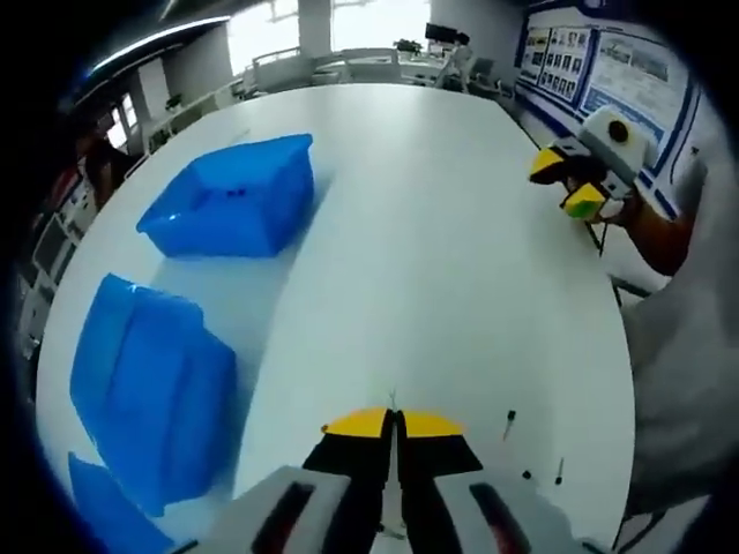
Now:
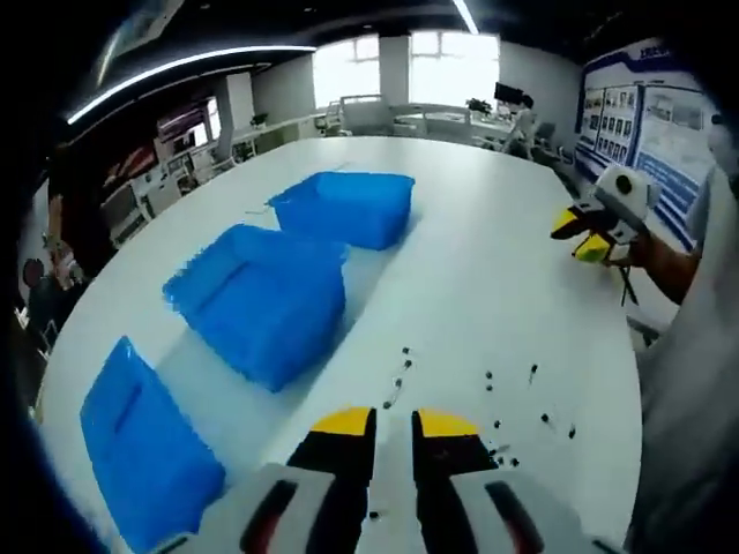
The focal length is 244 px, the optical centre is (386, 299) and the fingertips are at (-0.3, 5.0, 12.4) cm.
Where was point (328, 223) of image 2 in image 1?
[207, 231]
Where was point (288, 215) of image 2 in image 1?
[164, 236]
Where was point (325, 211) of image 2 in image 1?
[203, 217]
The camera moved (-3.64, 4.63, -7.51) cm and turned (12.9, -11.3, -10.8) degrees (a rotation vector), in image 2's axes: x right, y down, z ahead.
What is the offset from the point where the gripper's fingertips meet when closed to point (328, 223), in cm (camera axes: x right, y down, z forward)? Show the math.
In image 1: (207, 231)
Lens distortion: too large to triangulate
Depth ≈ 26.7 cm
Right of the camera ≈ -6.8 cm
Down from the camera ≈ -8.9 cm
From the fingertips = (right, down, depth) - fingertips = (-6.8, -8.9, 26.7) - (-0.3, 5.0, 12.4) = (-6.5, -13.9, 14.3) cm
Between the fingers? no
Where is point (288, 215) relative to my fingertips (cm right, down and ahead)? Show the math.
In image 1: (164, 236)
Lens distortion: too large to triangulate
Depth ≈ 27.8 cm
Right of the camera ≈ -12.5 cm
Down from the camera ≈ -10.8 cm
From the fingertips = (right, down, depth) - fingertips = (-12.5, -10.8, 27.8) - (-0.3, 5.0, 12.4) = (-12.2, -15.8, 15.4) cm
Between the fingers? no
